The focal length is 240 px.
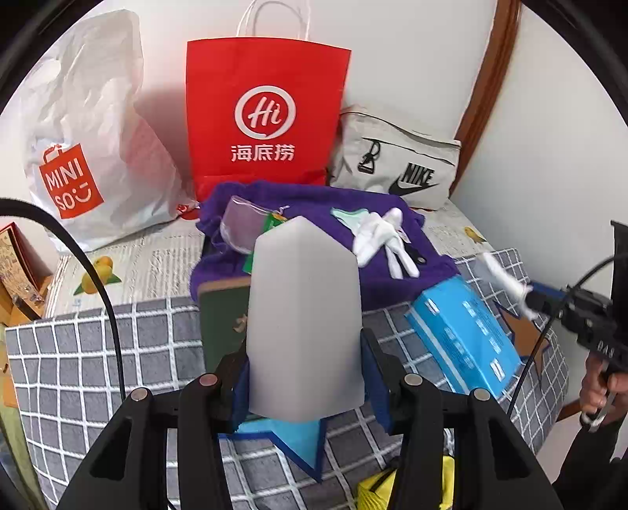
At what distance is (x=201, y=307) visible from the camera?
187mm

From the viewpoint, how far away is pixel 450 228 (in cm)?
46.0

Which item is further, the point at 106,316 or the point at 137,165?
the point at 137,165

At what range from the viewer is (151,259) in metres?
0.277

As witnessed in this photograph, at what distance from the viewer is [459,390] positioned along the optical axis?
22.1cm

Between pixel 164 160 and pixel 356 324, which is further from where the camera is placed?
pixel 164 160

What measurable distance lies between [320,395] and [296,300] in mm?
36

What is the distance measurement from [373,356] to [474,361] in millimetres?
194

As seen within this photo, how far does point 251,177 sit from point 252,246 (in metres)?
0.142

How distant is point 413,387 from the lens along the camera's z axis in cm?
6.8

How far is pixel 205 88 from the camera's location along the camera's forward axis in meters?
0.227

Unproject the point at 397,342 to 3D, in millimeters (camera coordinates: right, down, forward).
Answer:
(104, 84, 266)

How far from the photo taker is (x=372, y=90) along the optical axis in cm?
40.0

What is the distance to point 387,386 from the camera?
2.81 inches

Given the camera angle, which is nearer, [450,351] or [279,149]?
[450,351]

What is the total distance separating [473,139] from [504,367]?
673mm

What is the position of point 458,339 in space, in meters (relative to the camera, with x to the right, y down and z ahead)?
(0.160, 0.072, 0.218)
